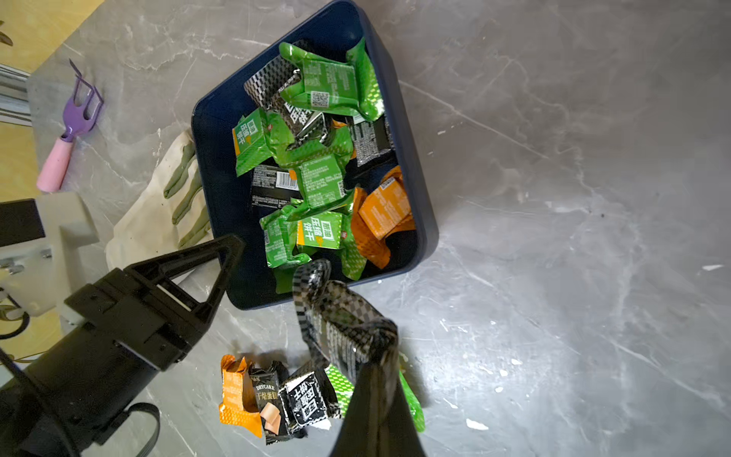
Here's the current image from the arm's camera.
Input: Checking: how far is the spot at pixel (205, 108) from my camera right now? Round it.
Output: approx. 9 inches
Input: Checking: how far is the spot at pixel (136, 179) from my camera right now? Round it.
Output: approx. 15 inches
Input: Checking: how far is the spot at pixel (514, 304) from my camera right now? Round it.
Output: approx. 8 inches
Input: Checking: how far is the spot at pixel (216, 166) from my camera right now? Round it.
Output: approx. 10 inches
